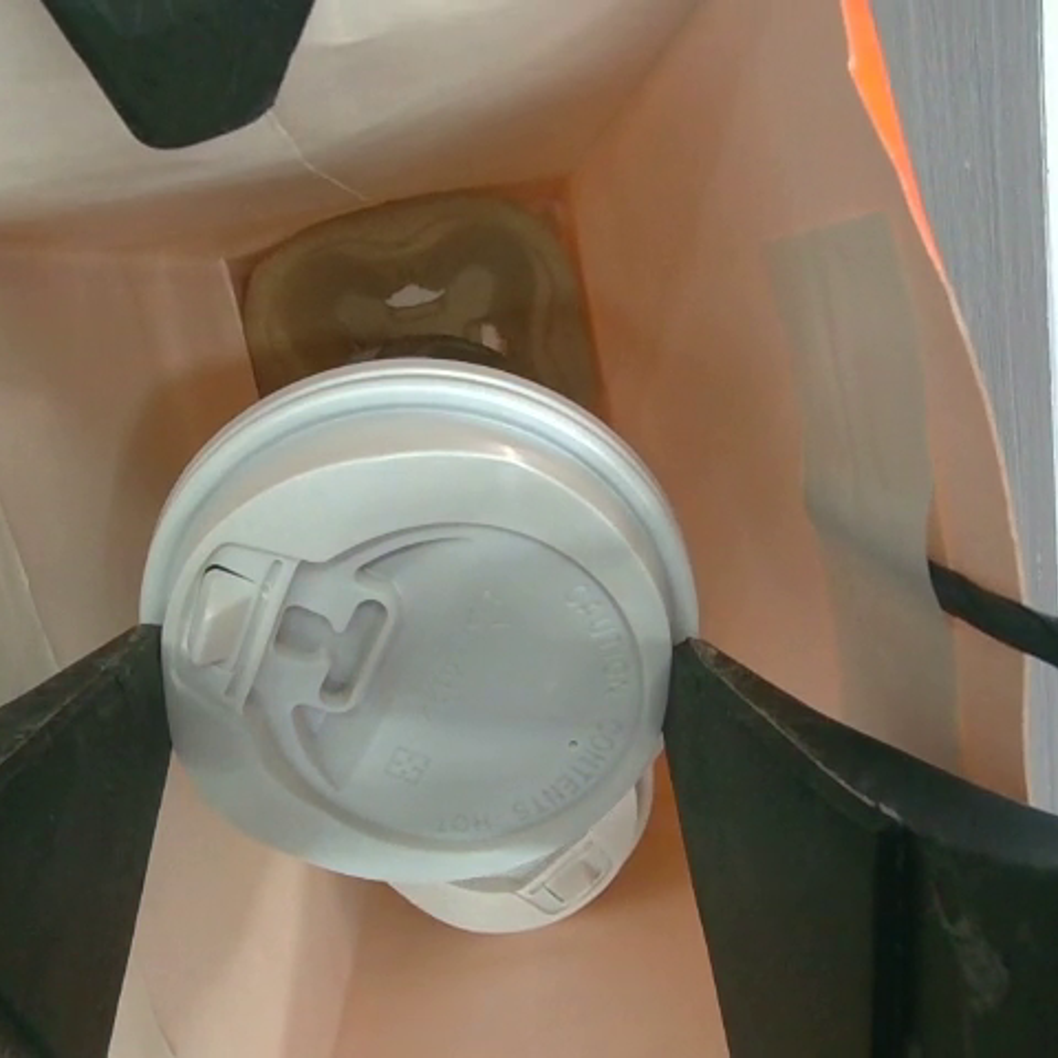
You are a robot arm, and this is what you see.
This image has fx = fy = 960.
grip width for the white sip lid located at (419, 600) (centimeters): 7.8
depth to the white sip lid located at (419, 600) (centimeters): 13.7
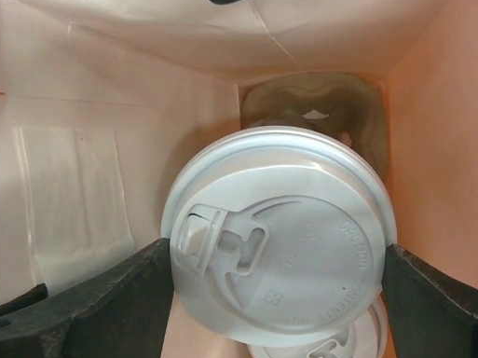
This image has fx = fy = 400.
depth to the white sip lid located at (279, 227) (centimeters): 13.7
